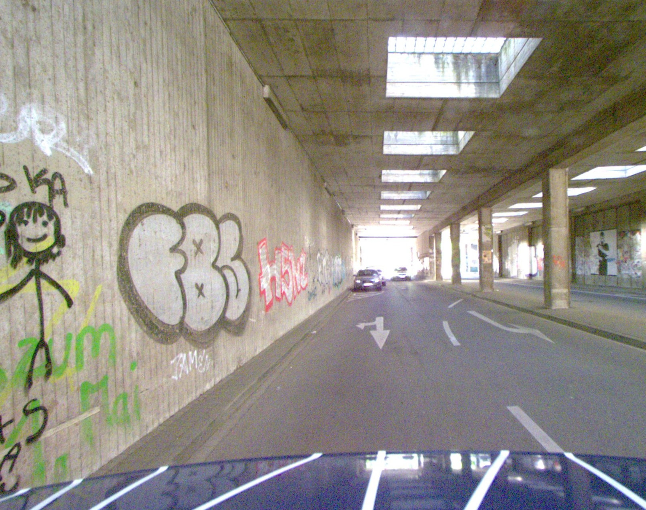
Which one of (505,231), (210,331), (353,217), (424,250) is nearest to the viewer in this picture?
(210,331)

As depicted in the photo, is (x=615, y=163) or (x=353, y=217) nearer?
(x=615, y=163)

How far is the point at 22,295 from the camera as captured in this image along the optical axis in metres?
2.51

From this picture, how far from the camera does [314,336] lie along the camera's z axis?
9.19m

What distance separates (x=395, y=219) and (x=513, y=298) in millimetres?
13313

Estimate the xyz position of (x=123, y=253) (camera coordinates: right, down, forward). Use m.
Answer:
(-1.62, -0.01, 3.37)

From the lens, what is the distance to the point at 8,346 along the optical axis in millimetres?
2399

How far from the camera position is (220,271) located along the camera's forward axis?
519cm

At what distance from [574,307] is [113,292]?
43.5ft

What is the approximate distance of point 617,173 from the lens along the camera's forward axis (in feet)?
43.1

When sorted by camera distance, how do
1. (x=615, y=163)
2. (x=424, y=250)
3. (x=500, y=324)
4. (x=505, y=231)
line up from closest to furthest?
(x=500, y=324) < (x=615, y=163) < (x=505, y=231) < (x=424, y=250)

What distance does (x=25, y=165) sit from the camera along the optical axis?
2596mm

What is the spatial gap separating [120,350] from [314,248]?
9.20 meters

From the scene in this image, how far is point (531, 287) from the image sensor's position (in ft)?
71.4

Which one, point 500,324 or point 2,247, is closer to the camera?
point 2,247

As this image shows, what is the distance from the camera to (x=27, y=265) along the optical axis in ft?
8.37

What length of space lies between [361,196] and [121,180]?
14473 mm

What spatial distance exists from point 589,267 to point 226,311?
77.9 feet

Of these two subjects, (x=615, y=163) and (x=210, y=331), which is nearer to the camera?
(x=210, y=331)

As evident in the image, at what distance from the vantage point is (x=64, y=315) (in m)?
2.78

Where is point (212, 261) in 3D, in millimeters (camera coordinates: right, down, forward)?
(-1351, 93, 4935)

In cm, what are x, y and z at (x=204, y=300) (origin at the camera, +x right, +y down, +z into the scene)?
(-138, 56, 469)

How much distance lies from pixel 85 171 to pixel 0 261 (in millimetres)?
913
